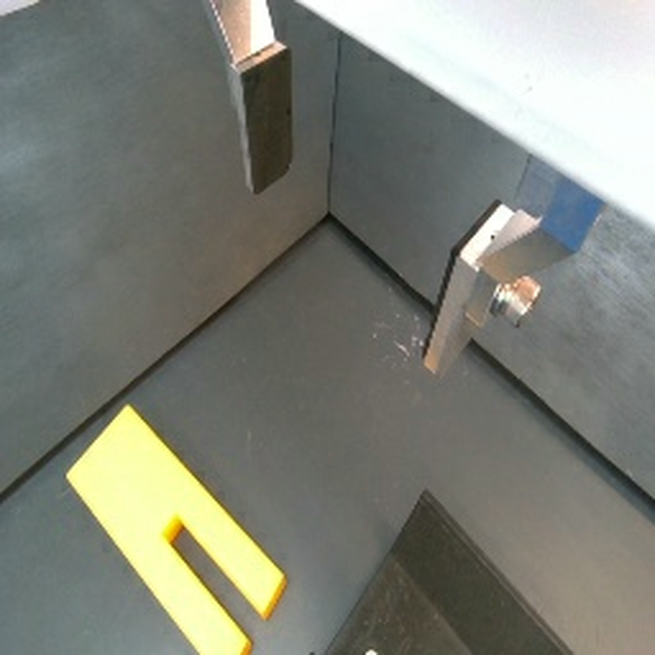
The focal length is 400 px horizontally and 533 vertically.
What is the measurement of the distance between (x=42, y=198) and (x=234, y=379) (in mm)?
169

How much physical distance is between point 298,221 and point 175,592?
258 millimetres

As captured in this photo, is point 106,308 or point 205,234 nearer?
point 106,308

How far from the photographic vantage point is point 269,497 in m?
0.285

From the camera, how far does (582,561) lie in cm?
26.5

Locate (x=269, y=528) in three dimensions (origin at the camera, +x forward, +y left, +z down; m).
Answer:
(0.275, 0.034, 0.102)

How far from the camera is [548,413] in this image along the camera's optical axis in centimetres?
31.5

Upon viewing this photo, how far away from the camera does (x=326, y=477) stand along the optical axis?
29.2cm

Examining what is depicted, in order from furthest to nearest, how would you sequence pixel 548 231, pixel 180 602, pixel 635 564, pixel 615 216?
pixel 615 216
pixel 635 564
pixel 180 602
pixel 548 231

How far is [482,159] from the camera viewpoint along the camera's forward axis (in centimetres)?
33.6

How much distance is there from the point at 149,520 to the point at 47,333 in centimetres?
12.9

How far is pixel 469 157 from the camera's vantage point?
0.341m

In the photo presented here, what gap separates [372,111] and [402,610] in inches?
12.64

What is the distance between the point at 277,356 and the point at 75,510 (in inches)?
6.63

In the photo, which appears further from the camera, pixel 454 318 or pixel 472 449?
pixel 472 449

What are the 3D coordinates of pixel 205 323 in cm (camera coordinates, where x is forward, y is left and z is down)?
(35.5, 10.1, -0.4)

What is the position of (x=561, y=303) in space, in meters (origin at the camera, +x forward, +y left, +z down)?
(0.304, -0.185, -0.016)

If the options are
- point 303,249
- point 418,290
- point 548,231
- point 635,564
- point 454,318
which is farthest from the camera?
point 303,249

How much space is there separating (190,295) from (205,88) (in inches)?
5.23

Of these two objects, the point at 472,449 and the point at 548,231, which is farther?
the point at 472,449

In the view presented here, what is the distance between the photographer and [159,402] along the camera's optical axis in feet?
1.045

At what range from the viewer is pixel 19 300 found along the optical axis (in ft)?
0.909

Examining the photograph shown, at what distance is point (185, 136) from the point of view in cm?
33.1
